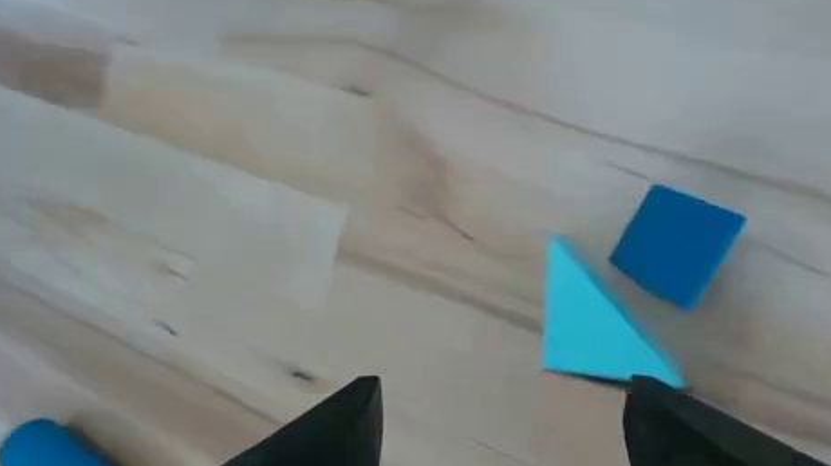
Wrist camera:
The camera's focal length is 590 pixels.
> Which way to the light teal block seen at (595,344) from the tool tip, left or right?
right
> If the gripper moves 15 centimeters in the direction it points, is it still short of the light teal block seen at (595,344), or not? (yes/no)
No
